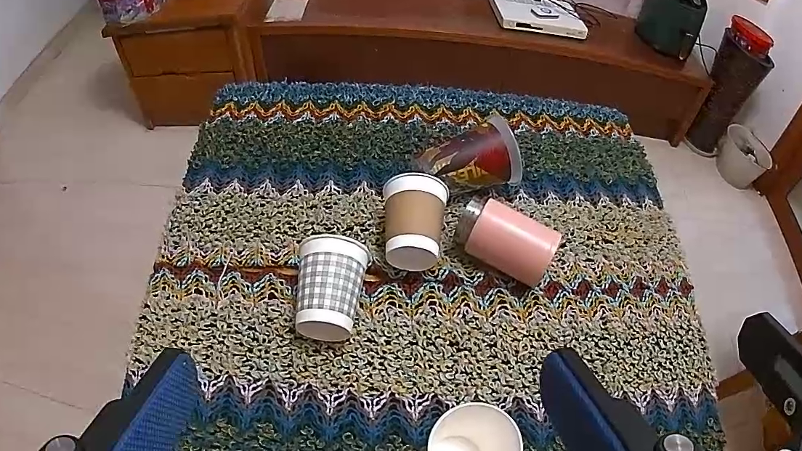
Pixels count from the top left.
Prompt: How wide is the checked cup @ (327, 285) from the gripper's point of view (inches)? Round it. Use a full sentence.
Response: The width of the checked cup @ (327, 285) is 2 in.

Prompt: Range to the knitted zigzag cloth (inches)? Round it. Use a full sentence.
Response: The camera's distance to the knitted zigzag cloth comes out to 16 in.

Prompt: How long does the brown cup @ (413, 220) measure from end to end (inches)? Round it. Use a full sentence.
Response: Physically, the brown cup @ (413, 220) is about 4 in in length.

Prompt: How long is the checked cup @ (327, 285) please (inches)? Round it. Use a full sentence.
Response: The longest measurement of the checked cup @ (327, 285) is around 4 in.

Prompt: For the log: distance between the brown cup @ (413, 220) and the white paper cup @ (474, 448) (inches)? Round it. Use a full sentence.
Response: The real-world distance between the brown cup @ (413, 220) and the white paper cup @ (474, 448) is approximately 9 in.

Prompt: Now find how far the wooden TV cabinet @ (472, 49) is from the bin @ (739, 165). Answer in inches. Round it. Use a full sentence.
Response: The vector from the bin to the wooden TV cabinet has a length of 50 in.

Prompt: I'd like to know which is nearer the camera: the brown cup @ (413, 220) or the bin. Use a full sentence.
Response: Of the brown cup @ (413, 220) and the bin, nearest the camera position is the brown cup.

